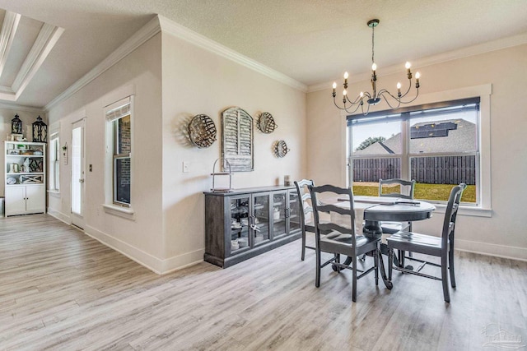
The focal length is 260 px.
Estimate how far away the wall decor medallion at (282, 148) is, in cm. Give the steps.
Opposite edges: (281, 139), (281, 157)
Real size ≈ 31.2 cm
Size in pixels = 157 − 139 = 18 px
Distance from the camera = focal length × real size / size in pixels = 260 × 31.2 / 18 = 450.7 cm
